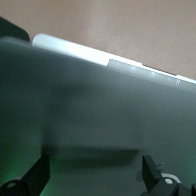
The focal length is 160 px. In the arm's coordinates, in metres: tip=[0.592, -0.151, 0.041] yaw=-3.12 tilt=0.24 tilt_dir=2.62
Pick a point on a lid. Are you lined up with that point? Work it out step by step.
Lid: at (97, 114)
Spot straight below the gripper: (96, 159)
Error right in the image ≈ -0.001 m
Error up in the image ≈ 0.055 m
Image right, in the arm's axes = (cos(yaw), sin(yaw)) = (cos(-3.12), sin(-3.12)) = (-1.000, -0.022)
Image up, in the arm's axes = (-sin(yaw), cos(yaw)) = (0.022, -1.000)
Move = error right × image right + error up × image up = -0.001 × (-1.000, -0.022) + 0.055 × (0.022, -1.000) = (0.002, -0.055) m
New position = tip + move = (0.592, -0.151) + (0.002, -0.055) = (0.594, -0.206) m
Distance to move = √(0.002² + (-0.055)²) = 0.055 m
Lined up (within 0.02 m)? 0.055 ≥ 0.02, so no
